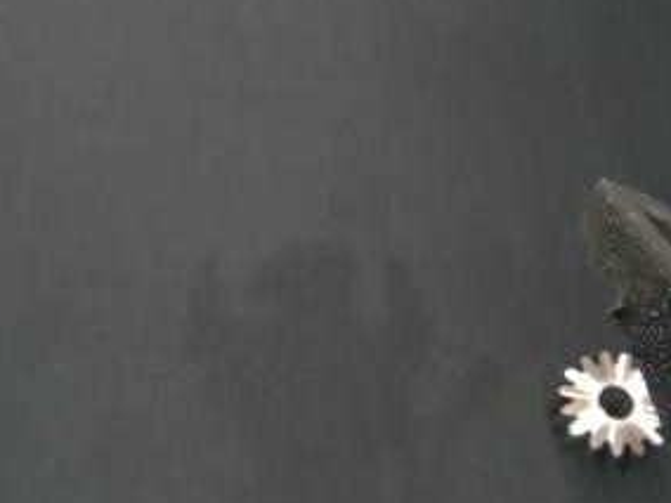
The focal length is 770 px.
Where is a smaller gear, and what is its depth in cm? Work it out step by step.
Position in the image: (610, 407)
Opposite edges: (588, 357), (623, 451)
Apparent size = sqrt((623 - 588)^2 + (451 - 357)^2) = 100 px
Real size ≈ 4.6 cm
Depth = focal length * real size / apparent size = 770 * 4.6 / 100 = 35.4 cm
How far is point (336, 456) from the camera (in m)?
0.404
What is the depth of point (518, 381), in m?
0.405
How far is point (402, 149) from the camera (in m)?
0.485
